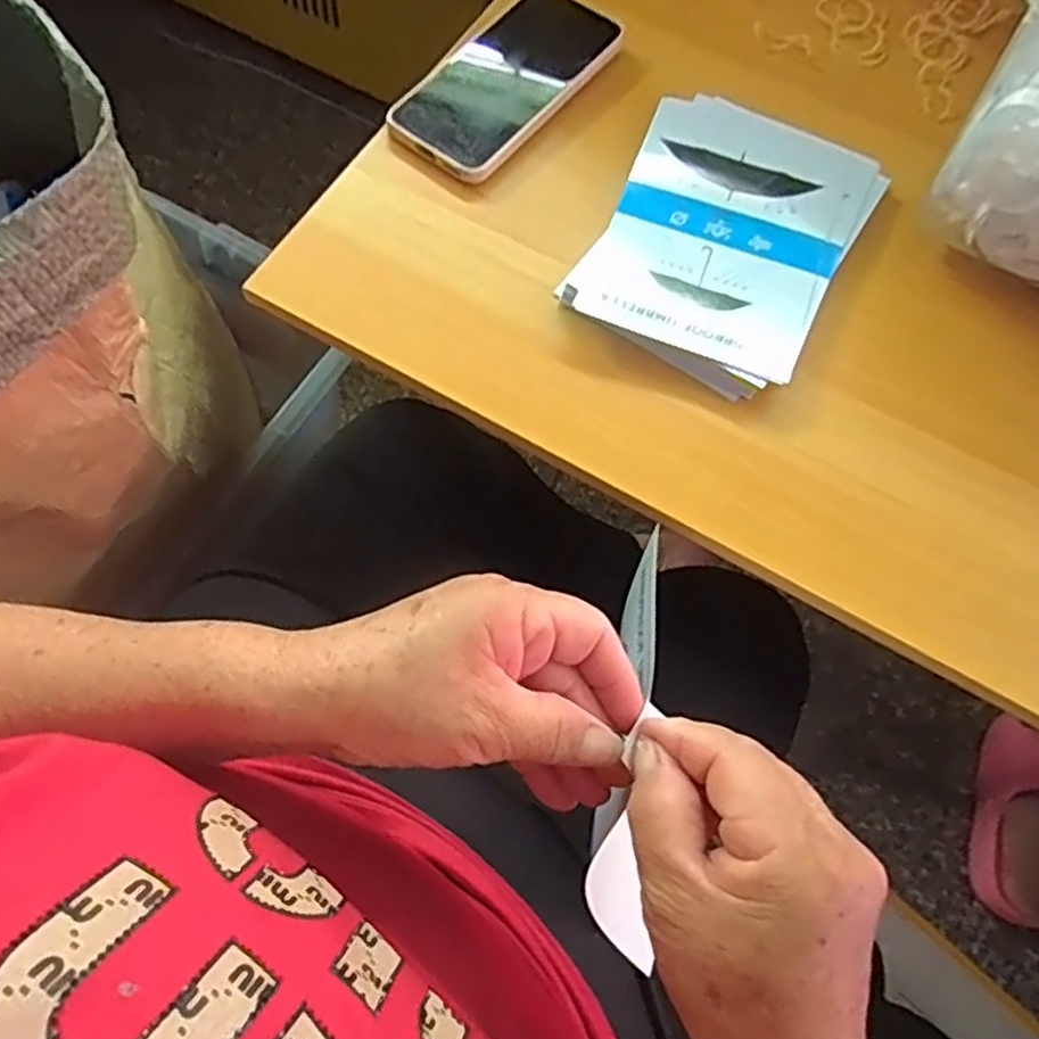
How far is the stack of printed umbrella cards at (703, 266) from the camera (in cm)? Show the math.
Edges: (792, 126), (664, 360)
True span ≈ 15.5 cm
Span in the image = √((792 − 664)² + (360 − 126)²) = 267 px
Focal length ≈ 770 px
Distance from the camera = focal length × true span / span in the image = 770 × 15.5 / 267 = 44.7 cm
